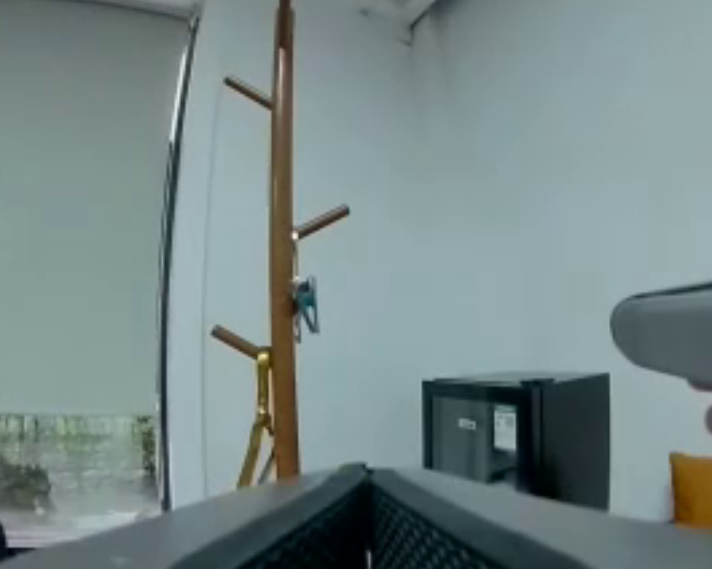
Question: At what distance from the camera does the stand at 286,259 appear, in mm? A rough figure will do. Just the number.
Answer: 540

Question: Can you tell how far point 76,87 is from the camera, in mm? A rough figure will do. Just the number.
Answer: 1253

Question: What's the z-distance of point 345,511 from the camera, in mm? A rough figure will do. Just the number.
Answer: 94

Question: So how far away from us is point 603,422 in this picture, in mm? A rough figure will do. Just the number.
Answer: 1003

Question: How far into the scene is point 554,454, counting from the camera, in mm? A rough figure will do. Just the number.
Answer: 870

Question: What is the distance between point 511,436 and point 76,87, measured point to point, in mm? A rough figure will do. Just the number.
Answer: 1832

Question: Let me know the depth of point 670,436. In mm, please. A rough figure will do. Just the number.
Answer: 885

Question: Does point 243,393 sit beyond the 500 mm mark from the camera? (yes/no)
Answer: Yes

